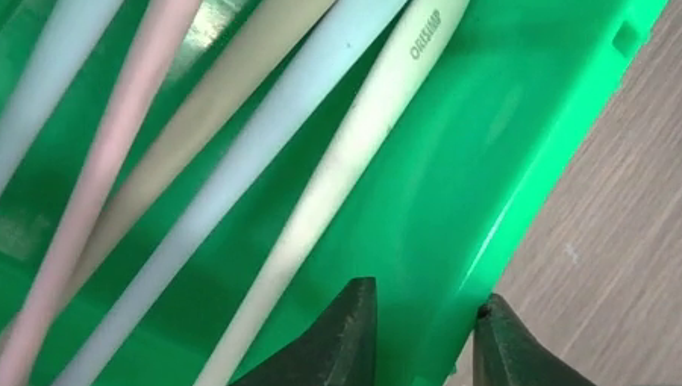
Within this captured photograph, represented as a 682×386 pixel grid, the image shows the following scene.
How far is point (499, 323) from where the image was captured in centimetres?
11.3

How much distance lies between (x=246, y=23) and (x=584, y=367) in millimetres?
175

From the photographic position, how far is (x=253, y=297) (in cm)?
15.7

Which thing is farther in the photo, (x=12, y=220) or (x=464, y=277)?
(x=12, y=220)

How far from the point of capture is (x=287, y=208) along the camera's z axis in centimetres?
19.4

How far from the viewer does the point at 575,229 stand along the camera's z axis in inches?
9.17

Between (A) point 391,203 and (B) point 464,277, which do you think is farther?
(A) point 391,203

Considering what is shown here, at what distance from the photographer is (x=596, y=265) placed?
238 mm

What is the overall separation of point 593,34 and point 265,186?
0.100 m

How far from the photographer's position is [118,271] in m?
0.184

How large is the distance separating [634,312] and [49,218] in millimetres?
206

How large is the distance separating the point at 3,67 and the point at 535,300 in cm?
17.6

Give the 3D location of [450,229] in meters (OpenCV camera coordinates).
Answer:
(0.024, 0.008, 0.140)

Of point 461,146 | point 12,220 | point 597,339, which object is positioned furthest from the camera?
point 597,339

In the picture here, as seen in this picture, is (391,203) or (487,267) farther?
(391,203)

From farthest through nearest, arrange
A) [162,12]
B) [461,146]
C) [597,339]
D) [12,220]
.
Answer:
[597,339] → [12,220] → [461,146] → [162,12]

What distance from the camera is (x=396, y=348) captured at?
135 mm

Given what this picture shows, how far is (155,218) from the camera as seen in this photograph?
18.7 centimetres

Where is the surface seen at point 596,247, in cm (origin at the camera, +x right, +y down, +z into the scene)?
(9.7, 2.1, 23.7)

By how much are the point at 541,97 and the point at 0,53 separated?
12.8 cm

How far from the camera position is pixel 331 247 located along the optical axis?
0.595 ft

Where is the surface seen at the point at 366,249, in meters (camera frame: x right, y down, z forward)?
(0.007, 0.014, 0.166)

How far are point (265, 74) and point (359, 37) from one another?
27 millimetres
